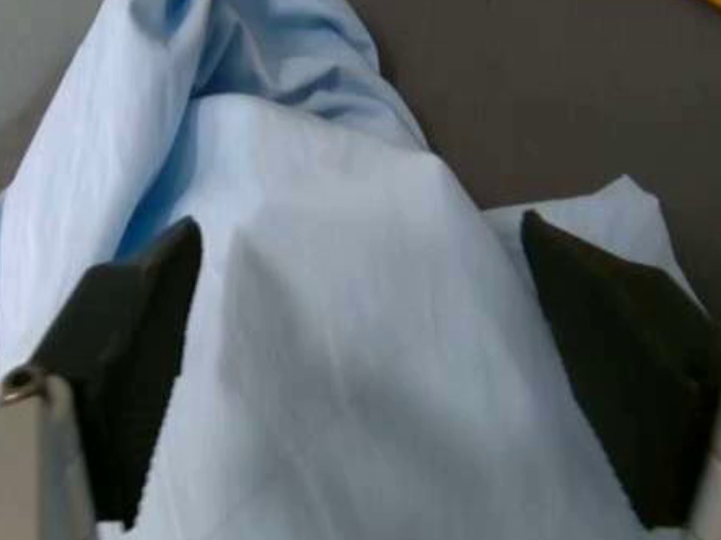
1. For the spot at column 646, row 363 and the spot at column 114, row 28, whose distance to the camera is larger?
spot at column 114, row 28
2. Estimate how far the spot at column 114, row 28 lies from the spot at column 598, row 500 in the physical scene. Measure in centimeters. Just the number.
18.9
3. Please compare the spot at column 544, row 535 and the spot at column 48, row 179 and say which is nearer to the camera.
spot at column 544, row 535
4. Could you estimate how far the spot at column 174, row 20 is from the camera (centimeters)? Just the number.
18.6
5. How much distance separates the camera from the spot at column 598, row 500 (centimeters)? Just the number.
15.2
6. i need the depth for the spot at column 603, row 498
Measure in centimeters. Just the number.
15.2
